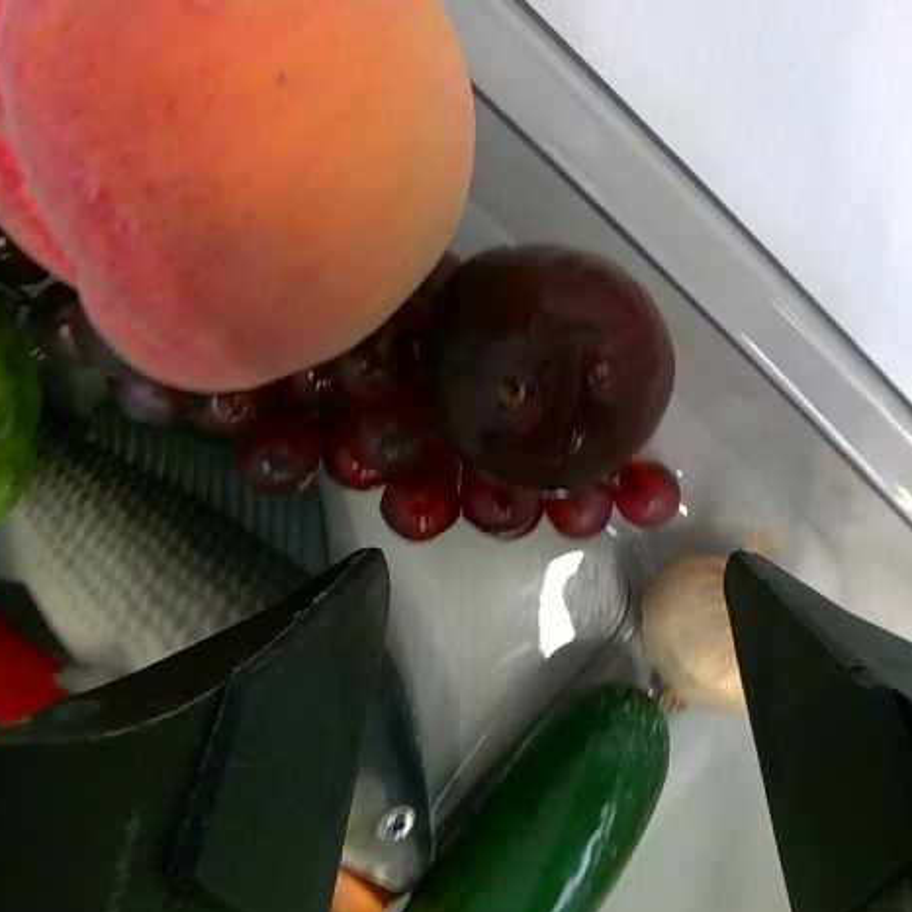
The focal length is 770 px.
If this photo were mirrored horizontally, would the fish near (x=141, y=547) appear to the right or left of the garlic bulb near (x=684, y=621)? Right.
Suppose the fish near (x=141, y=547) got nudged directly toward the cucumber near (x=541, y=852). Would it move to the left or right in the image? Right.
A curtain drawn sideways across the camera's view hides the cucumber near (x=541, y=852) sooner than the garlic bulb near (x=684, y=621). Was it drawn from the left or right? Left.
